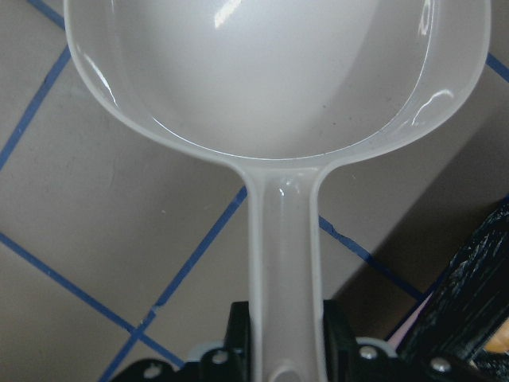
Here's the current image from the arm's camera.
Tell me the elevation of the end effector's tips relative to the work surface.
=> 10 inches
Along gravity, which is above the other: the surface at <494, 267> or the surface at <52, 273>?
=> the surface at <494, 267>
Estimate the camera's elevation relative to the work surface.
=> 16 inches
